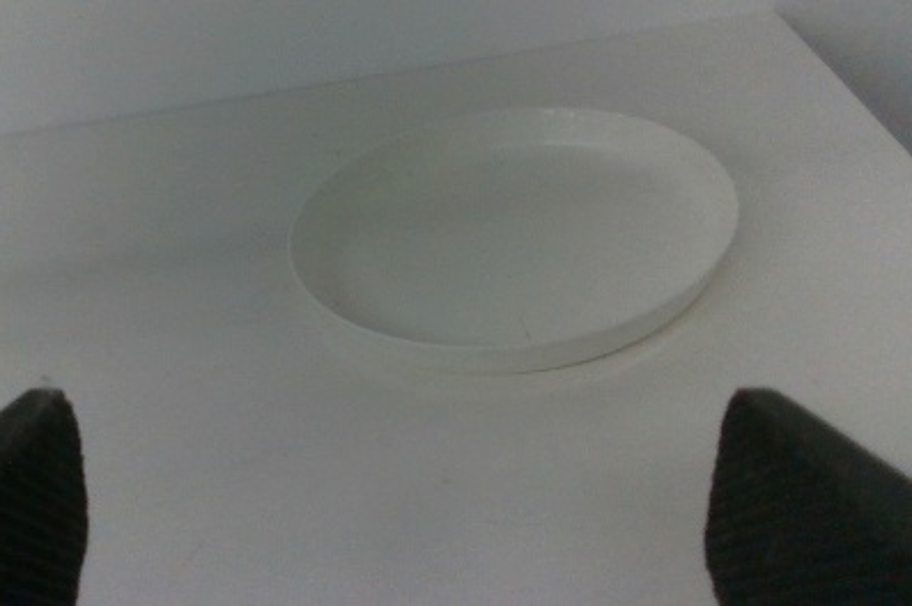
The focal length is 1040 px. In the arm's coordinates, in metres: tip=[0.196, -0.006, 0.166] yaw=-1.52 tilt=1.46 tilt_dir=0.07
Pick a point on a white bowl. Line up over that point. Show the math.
White bowl: pixel (513, 230)
Spot straight below the gripper: below the picture
Gap right in the picture ≈ 0.043 m
Gap up in the picture ≈ 0.305 m
Picture right, in the arm's axes = (cos(yaw), sin(yaw)) = (cos(-1.52), sin(-1.52)) = (0.051, -0.999)
Picture up, in the arm's axes = (-sin(yaw), cos(yaw)) = (0.999, 0.051)
Move = gap right × picture right + gap up × picture up = 0.043 × (0.051, -0.999) + 0.305 × (0.999, 0.051) = (0.307, -0.027) m
Target = tip + move = (0.196, -0.006) + (0.307, -0.027) = (0.503, -0.033) m
Distance to move = √(0.307² + (-0.027)²) = 0.308 m
Lined up before moving (within 0.02 m)? 0.308 ≥ 0.02, so no
